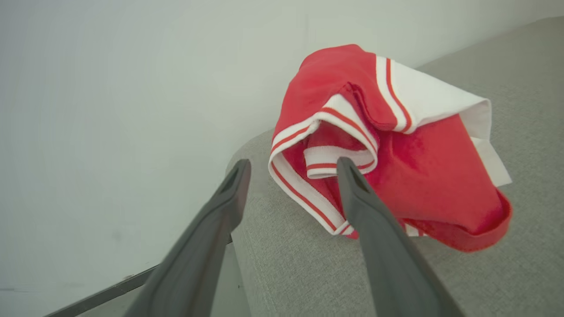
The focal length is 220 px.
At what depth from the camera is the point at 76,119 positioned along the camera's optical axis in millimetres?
336

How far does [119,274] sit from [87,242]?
17.0 centimetres

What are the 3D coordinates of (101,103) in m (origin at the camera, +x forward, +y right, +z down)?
(0.335, -0.285, -0.085)

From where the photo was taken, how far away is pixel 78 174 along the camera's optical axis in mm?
390

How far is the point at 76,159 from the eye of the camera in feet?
1.225

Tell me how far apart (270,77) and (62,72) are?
31.1cm

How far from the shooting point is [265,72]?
394 millimetres

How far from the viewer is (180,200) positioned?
1.698 ft

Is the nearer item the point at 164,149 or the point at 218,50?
the point at 218,50

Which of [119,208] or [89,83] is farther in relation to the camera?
[119,208]

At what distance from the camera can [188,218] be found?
562mm

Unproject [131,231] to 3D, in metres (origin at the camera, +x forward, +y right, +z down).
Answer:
(0.522, -0.367, 0.181)

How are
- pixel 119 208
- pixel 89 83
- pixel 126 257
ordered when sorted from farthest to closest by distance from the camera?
pixel 126 257
pixel 119 208
pixel 89 83

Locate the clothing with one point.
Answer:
[423,176]

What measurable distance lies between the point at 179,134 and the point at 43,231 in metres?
0.373

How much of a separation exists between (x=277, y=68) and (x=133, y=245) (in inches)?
22.16

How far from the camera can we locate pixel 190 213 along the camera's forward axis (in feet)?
1.817

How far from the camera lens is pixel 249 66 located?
379 mm
